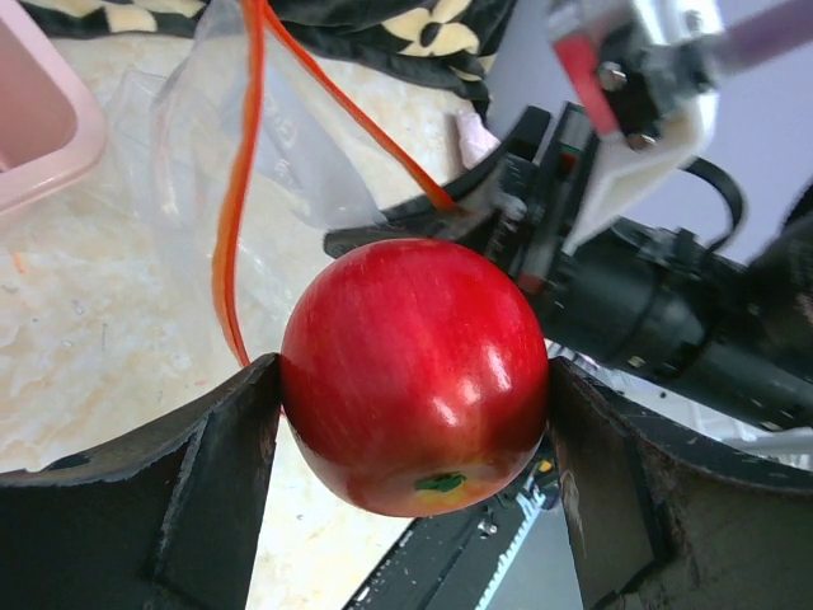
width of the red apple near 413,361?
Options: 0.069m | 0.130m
0.069m
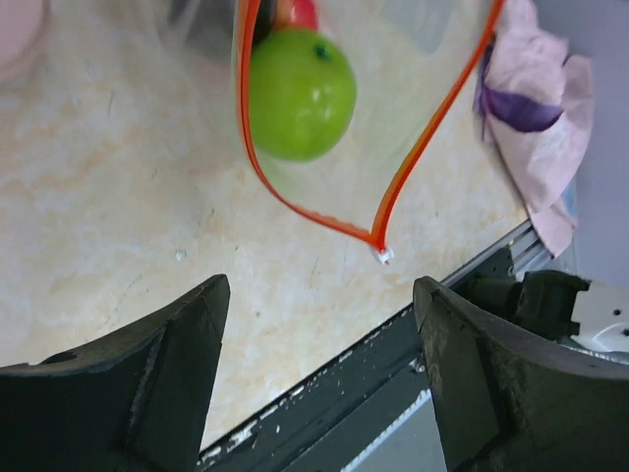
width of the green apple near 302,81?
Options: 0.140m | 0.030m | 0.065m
0.065m
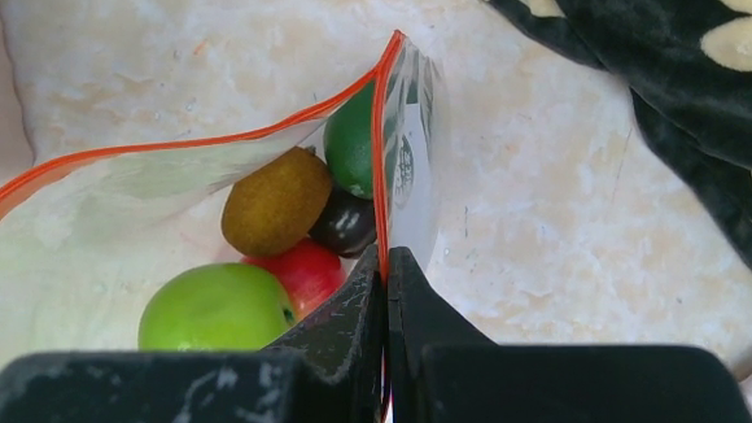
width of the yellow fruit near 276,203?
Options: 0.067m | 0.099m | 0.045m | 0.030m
0.045m
